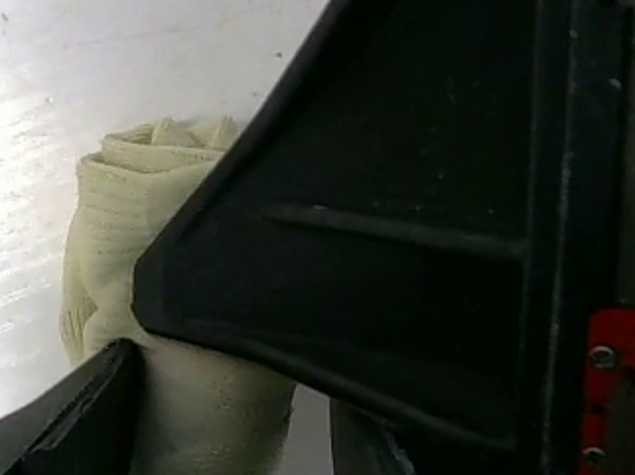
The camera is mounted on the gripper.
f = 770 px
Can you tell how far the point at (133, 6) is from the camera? approx. 150 millimeters
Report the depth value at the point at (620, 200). approx. 69 millimeters
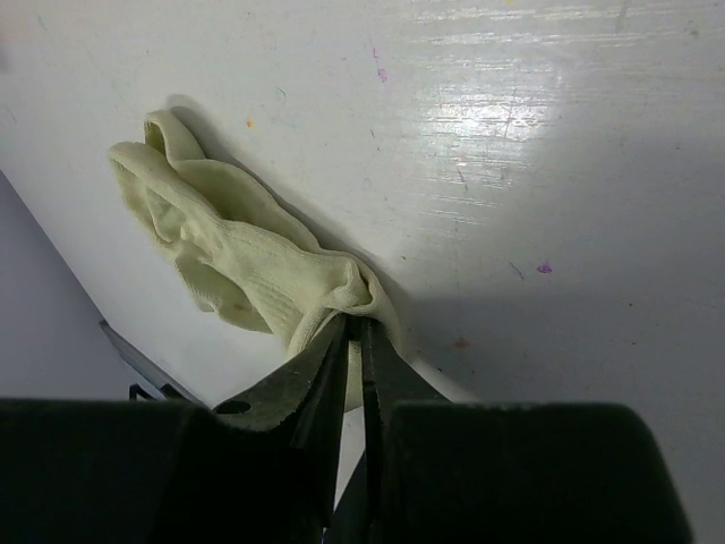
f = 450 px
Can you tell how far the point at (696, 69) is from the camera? approx. 61 millimeters
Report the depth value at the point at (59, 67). approx. 214 millimeters
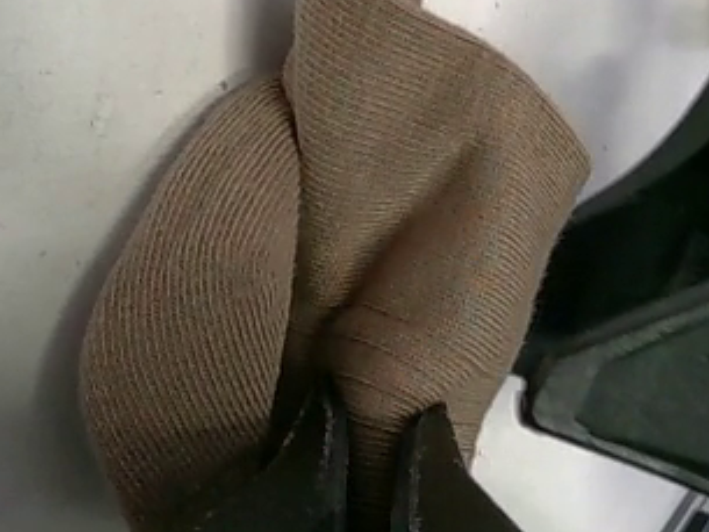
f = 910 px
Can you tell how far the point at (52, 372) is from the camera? approx. 126 millimeters
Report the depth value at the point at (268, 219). approx. 133 millimeters
